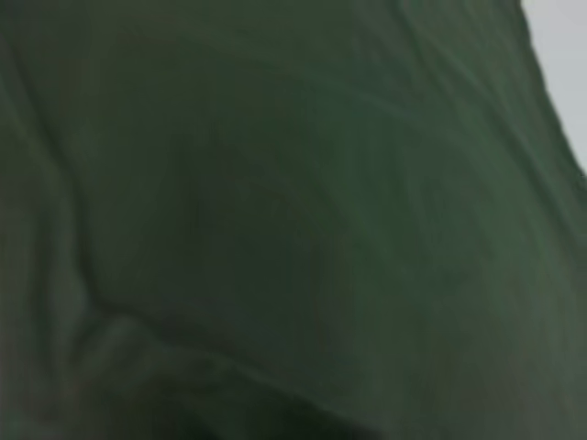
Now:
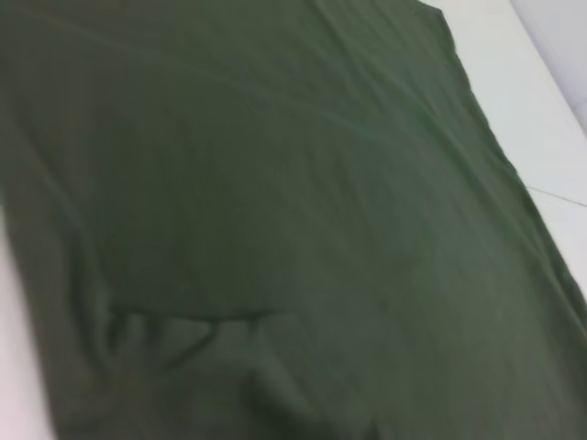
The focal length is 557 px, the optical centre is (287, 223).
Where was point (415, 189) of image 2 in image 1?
[471, 193]
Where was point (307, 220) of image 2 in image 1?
[339, 219]
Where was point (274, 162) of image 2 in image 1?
[308, 149]
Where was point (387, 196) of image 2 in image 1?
[438, 199]
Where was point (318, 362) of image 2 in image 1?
[334, 390]
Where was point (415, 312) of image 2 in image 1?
[459, 337]
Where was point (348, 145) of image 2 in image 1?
[398, 137]
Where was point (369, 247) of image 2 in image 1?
[410, 256]
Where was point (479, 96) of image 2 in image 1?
[555, 96]
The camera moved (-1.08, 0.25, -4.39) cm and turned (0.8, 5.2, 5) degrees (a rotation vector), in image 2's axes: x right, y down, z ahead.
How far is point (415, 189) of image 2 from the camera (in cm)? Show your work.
Same point in image 1: (471, 193)
Lens distortion: small
Without the rotation = (471, 193) rotated by (-0.8, -5.2, -5) degrees = (413, 188)
Parallax in x = 413 - 415 = -2 px, too small to triangulate
Depth by eye ~ 42.0 cm
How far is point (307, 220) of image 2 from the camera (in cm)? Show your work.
Same point in image 1: (339, 219)
Lens distortion: small
Without the rotation = (339, 219) rotated by (-0.8, -5.2, -5) degrees = (288, 224)
Parallax in x = 288 - 307 = -19 px
Pixels from centre = 288 - 287 = 1 px
Depth = (focal length * move right - pixels from centre * move ahead) / parallax = (557 * (-1.08) - 1 * (-4.39)) / (-19) = (-601.56 - (-4.39)) / (-19) = -597.17 / (-19) = 31.4 cm
